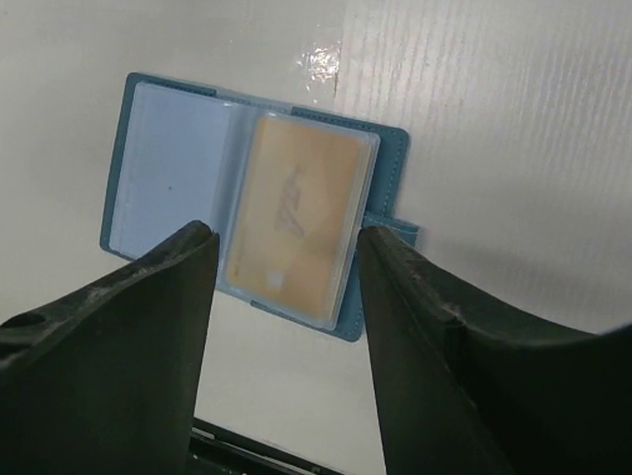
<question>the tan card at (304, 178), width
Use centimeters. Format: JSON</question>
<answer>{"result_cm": 5.8}</answer>
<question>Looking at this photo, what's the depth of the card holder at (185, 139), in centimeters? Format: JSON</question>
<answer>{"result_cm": 26.1}</answer>
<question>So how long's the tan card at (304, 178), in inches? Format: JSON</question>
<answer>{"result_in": 3.6}</answer>
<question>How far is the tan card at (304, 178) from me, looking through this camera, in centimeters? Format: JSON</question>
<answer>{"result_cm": 23.5}</answer>
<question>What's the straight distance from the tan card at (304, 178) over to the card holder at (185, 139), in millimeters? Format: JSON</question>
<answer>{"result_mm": 71}</answer>
